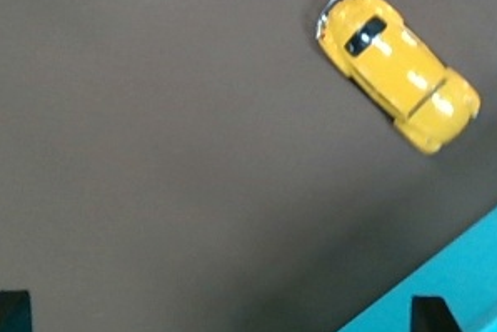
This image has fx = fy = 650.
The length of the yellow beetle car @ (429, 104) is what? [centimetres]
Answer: 10.8 cm
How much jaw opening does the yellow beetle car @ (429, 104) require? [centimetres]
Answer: 4.2 cm
